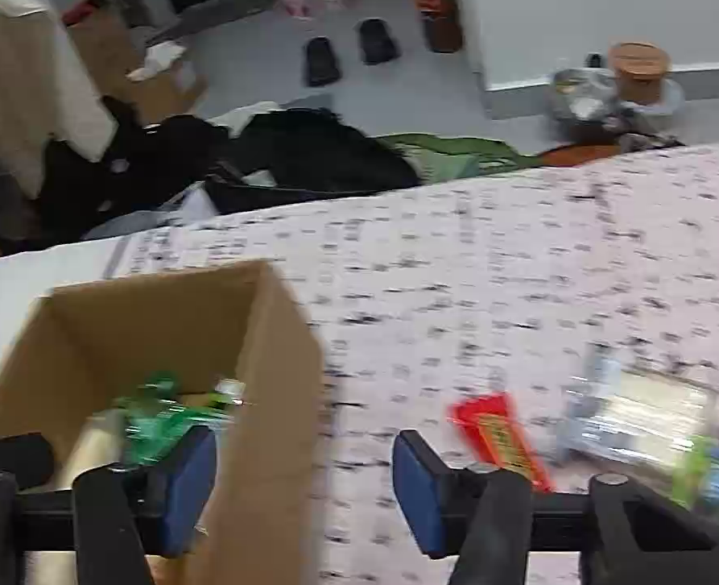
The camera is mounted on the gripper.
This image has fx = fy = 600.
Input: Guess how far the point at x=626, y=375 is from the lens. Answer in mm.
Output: It's about 279 mm away.
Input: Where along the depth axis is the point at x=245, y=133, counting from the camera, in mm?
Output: 1136 mm or so.
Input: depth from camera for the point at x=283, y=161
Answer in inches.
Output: Estimated at 42.0 in.
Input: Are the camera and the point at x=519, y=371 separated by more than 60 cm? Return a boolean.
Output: false
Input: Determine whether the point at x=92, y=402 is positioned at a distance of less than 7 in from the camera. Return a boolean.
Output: false
